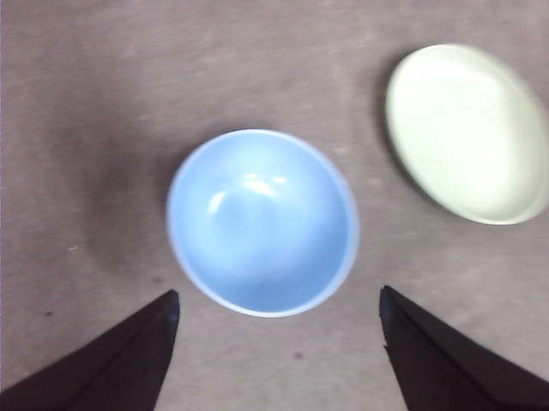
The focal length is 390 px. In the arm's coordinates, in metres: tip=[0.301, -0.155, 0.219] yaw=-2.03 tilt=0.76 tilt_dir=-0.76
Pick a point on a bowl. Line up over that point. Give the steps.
Bowl: at (263, 223)
Going straight down, the gripper lands at: (215, 331)
Offset right in the picture ≈ 0.032 m
Offset up in the picture ≈ 0.084 m
Picture right, in the arm's axes = (cos(yaw), sin(yaw)) = (cos(-2.03), sin(-2.03)) = (-0.443, -0.896)
Picture up, in the arm's axes = (-sin(yaw), cos(yaw)) = (0.896, -0.443)
Move = offset right * picture right + offset up * picture up = 0.032 * (-0.443, -0.896) + 0.084 * (0.896, -0.443) = (0.061, -0.066) m
New position = tip + move = (0.301, -0.155) + (0.061, -0.066) = (0.362, -0.221) m
Length of the move = sqrt(0.061^2 + (-0.066)^2) = 0.090 m
Lined up already (within 0.02 m)? 0.090 >= 0.02, so no
